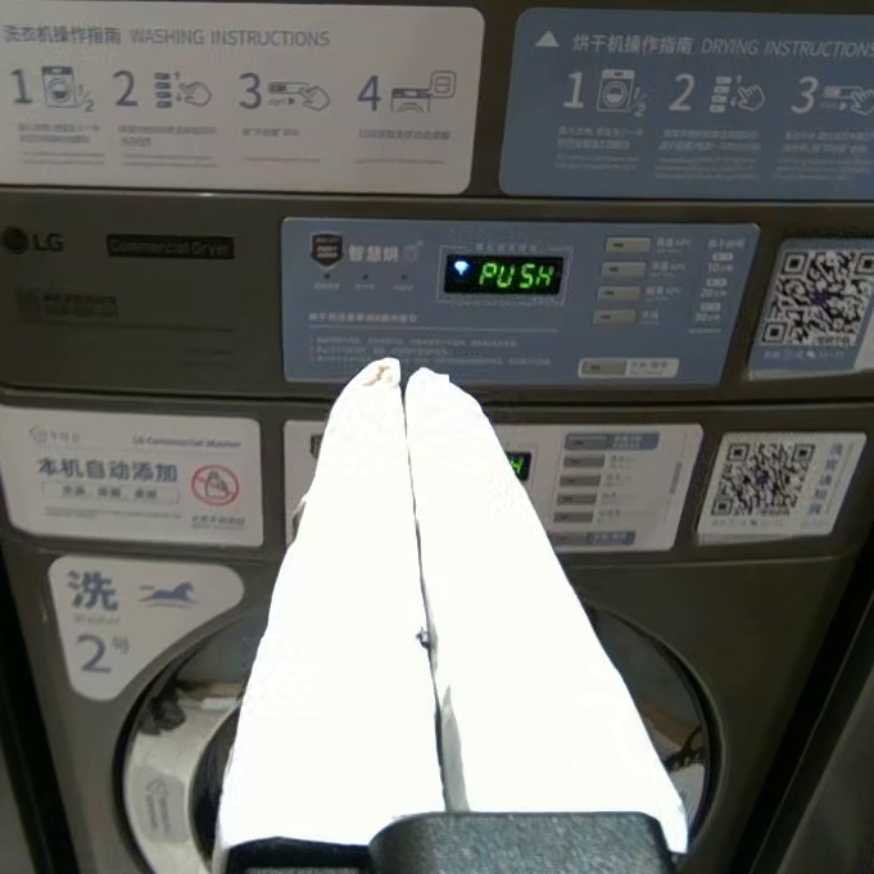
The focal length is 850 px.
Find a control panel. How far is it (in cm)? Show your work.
Position in the image: (519, 302)
Endpoints: (283, 300), (738, 306)
Apparent size = √((738 - 283)² + (306 - 300)²) = 455 px
Physical size ≈ 27.6 cm
Depth = focal length · physical size / apparent size = 850 · 27.6 / 455 = 51.6 cm
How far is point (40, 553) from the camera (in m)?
0.62
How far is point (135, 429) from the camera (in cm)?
55.9
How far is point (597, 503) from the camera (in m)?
0.58
